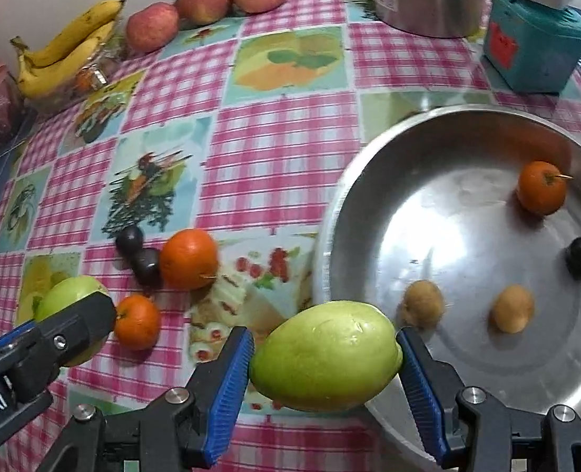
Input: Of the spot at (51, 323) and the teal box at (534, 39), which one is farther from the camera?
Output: My answer is the teal box at (534, 39).
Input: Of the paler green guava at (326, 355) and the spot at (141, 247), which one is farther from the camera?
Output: My answer is the spot at (141, 247).
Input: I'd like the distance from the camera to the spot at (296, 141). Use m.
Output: Roughly 0.24 m.
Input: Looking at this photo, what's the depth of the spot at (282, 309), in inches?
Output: The depth is 8 in.
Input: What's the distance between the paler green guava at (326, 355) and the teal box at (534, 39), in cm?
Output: 26 cm
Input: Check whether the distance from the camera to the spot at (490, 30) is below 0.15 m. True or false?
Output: false
